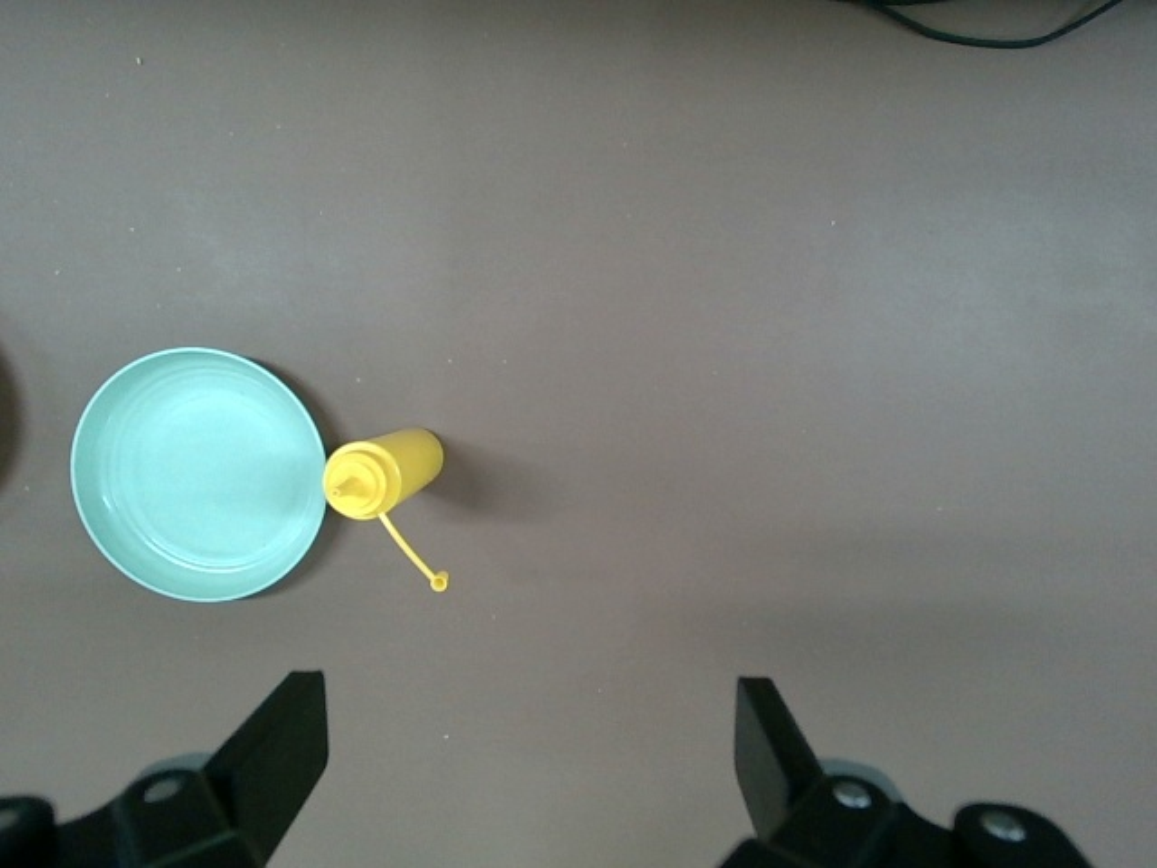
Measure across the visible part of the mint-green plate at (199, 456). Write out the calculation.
True size ~ 19.6 cm
Edges: (197, 349), (197, 601)
Size in pixels = 601 - 349 = 252 px
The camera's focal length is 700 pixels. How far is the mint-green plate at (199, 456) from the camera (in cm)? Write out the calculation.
Depth = focal length * true size / size in pixels = 700 * 19.6 / 252 = 54.4 cm
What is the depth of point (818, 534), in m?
0.563
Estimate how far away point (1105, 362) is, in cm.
54.9
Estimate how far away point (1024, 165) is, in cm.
53.4
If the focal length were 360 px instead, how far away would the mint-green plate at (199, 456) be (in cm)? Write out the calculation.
Depth = focal length * true size / size in pixels = 360 * 19.6 / 252 = 28.0 cm
